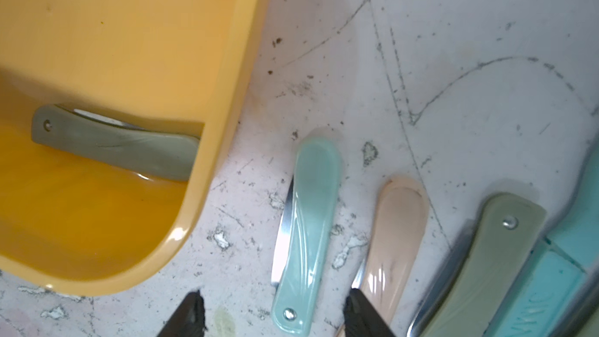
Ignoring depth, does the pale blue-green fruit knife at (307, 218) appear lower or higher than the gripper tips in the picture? The pale blue-green fruit knife at (307, 218) is higher in the picture.
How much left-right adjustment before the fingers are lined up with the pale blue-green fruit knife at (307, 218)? Something like 1.7cm to the right.
